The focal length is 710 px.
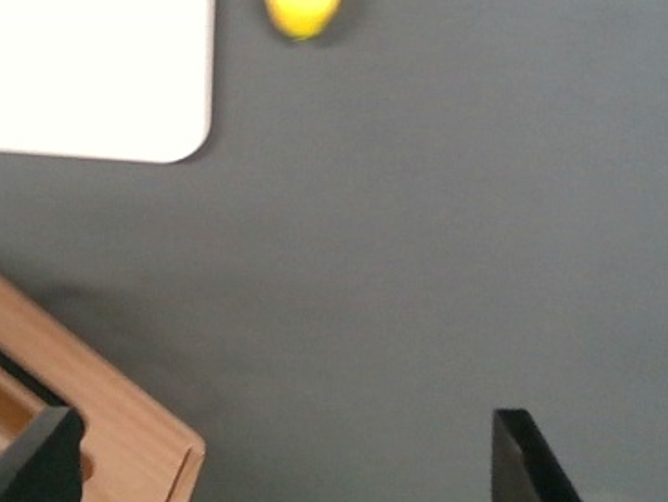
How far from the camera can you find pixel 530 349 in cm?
61.0

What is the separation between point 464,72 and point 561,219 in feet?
0.47

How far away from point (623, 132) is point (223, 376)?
1.279ft

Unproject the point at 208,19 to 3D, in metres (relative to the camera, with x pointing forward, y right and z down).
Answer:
(0.527, -0.097, -0.179)

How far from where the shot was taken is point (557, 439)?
0.64 meters

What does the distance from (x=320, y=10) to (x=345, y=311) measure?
251mm

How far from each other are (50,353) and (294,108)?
280 millimetres

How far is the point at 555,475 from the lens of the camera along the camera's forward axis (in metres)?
0.12

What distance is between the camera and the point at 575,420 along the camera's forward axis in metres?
0.63

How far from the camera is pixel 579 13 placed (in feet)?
1.71

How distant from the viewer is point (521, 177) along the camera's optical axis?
562 mm

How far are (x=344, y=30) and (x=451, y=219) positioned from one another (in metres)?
0.17

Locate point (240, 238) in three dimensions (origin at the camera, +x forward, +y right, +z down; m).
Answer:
(0.586, -0.078, -0.012)

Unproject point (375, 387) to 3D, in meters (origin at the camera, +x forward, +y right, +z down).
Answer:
(0.626, 0.035, 0.117)

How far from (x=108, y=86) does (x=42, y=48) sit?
60 mm

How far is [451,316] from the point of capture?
1.976 feet

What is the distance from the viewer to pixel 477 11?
1.714 ft

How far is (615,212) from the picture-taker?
0.57 meters

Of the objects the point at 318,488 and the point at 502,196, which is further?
the point at 318,488

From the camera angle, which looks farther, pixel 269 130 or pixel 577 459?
pixel 577 459

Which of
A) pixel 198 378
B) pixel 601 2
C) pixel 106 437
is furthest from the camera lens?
pixel 198 378

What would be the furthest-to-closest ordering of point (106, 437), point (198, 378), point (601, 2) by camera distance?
point (198, 378) → point (106, 437) → point (601, 2)
